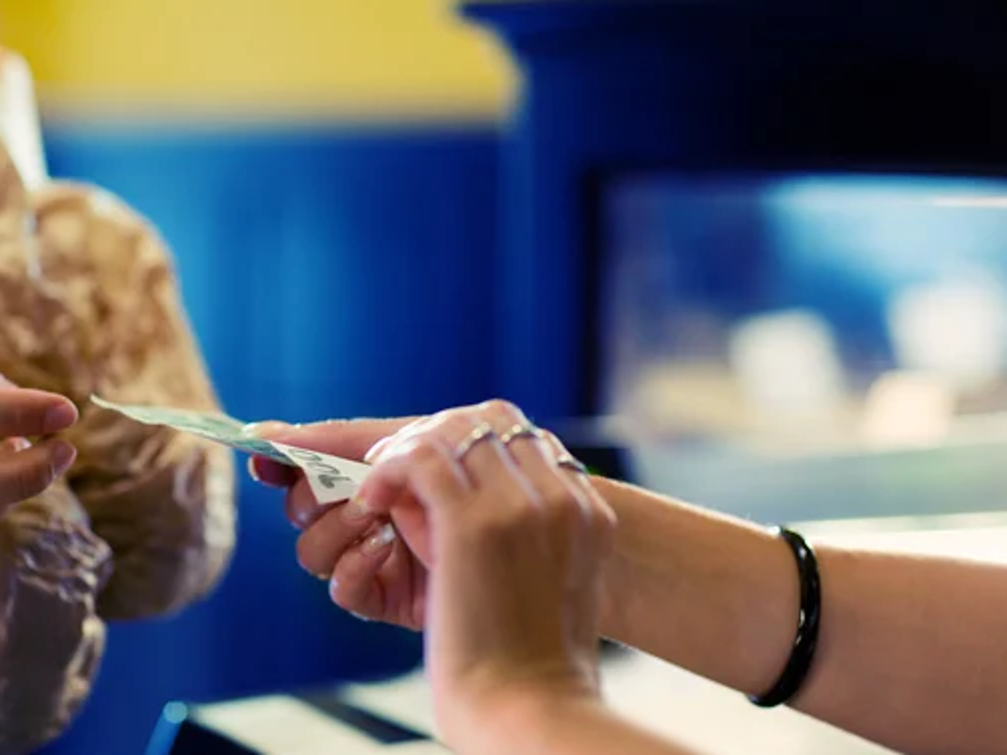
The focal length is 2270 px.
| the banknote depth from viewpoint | 30.7 inches |
